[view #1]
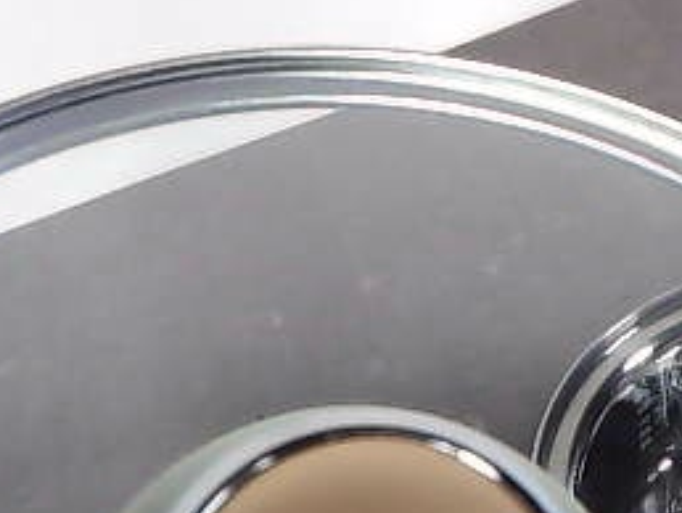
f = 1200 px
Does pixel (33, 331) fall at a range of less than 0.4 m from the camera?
no
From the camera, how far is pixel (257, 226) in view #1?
0.861 m
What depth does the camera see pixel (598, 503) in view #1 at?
0.496 m
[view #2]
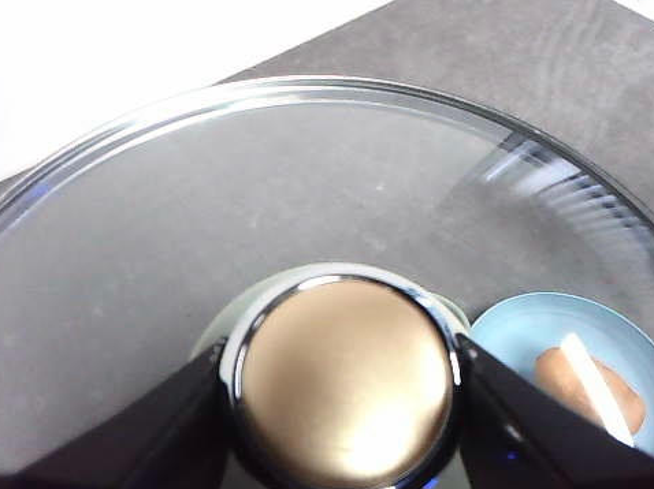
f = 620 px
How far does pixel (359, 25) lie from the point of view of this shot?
0.921 m
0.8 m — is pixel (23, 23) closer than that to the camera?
yes
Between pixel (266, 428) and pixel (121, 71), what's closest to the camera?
pixel (266, 428)
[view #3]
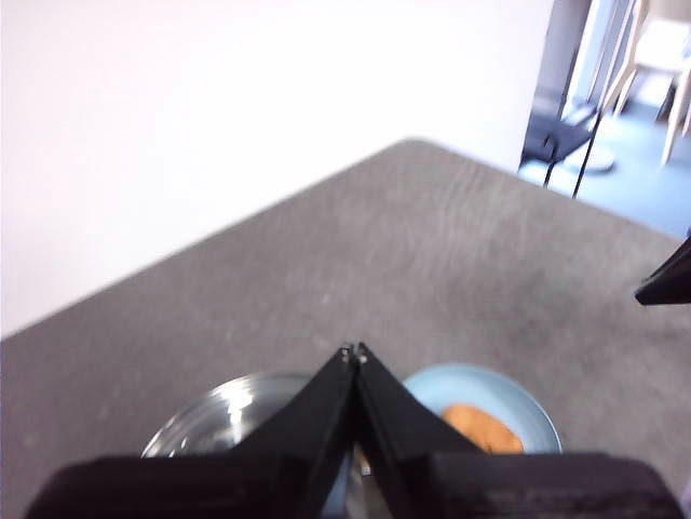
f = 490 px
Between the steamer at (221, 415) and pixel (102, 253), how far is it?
0.448 m
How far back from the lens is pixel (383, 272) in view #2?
0.112 m
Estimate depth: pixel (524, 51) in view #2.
0.879 m
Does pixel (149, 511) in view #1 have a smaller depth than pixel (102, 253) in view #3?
yes
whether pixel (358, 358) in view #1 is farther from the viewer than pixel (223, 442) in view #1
yes
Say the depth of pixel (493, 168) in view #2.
0.220 m
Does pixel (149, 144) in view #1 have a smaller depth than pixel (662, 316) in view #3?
no
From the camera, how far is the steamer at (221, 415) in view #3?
0.462 m
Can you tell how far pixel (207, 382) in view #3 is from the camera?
0.648 m
